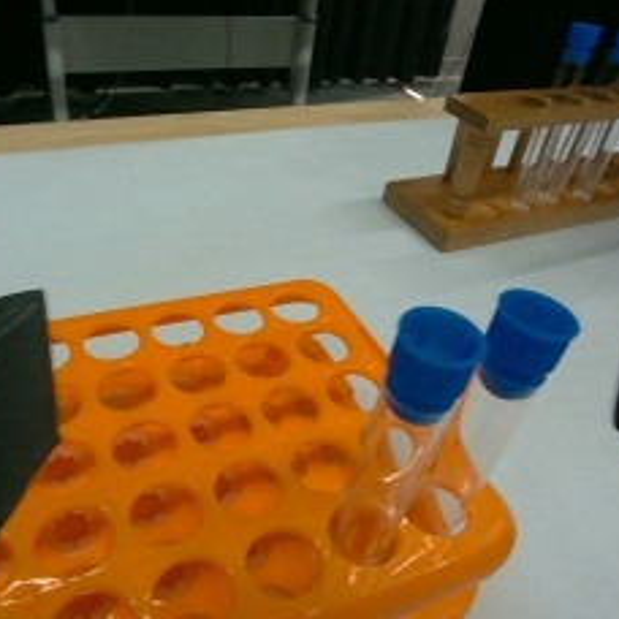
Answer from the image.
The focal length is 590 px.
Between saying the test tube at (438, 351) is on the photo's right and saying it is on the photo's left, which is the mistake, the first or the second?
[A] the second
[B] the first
[A]
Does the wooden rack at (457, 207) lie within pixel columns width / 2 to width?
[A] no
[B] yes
[B]
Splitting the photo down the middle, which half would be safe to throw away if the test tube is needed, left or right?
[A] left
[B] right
[A]
